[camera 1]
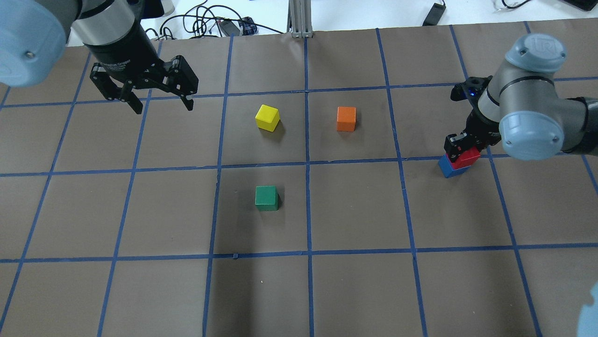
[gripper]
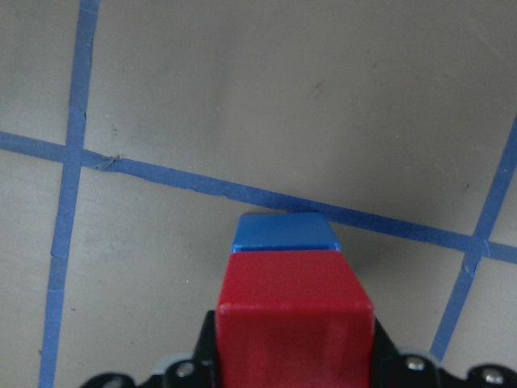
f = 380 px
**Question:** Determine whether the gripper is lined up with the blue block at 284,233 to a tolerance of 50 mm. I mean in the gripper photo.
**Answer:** yep

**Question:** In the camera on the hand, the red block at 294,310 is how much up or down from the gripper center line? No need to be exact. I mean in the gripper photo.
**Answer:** 23 mm up

